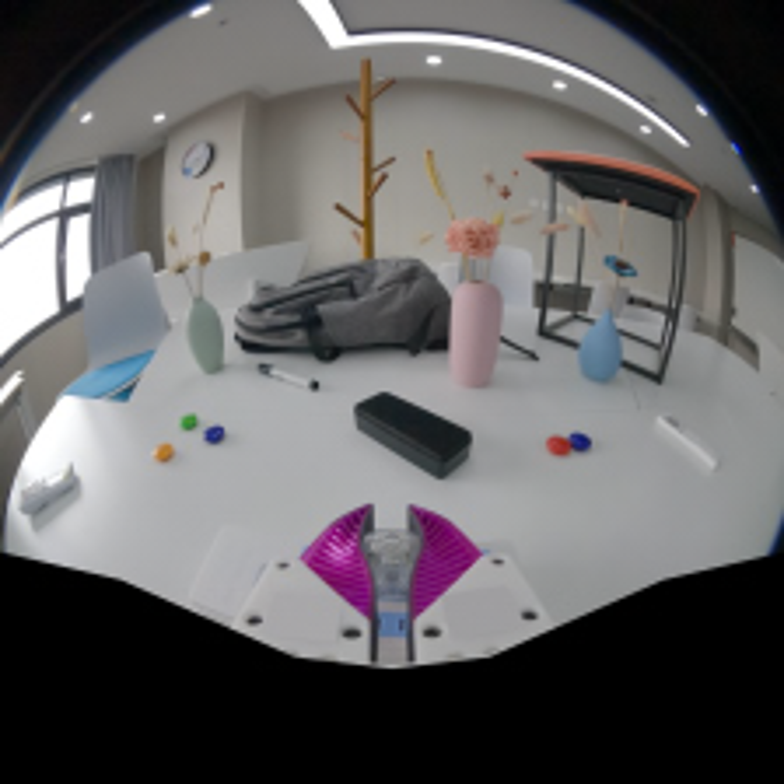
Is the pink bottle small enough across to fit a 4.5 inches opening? Yes.
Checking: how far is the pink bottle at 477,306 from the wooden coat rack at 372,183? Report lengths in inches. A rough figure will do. I get 34 inches.
